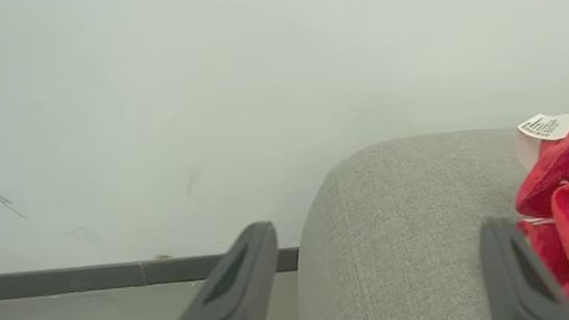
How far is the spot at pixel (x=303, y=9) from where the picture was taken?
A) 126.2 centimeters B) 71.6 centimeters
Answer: B) 71.6 centimeters
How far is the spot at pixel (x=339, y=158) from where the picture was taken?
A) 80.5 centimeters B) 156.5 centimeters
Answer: A) 80.5 centimeters
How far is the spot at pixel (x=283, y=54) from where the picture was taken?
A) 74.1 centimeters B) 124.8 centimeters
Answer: A) 74.1 centimeters
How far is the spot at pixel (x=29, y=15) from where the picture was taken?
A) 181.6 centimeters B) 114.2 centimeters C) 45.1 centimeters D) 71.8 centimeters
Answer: D) 71.8 centimeters
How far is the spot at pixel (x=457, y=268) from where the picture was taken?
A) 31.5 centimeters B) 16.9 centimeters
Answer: A) 31.5 centimeters
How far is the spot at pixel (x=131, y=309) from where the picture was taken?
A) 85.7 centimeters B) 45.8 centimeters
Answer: A) 85.7 centimeters
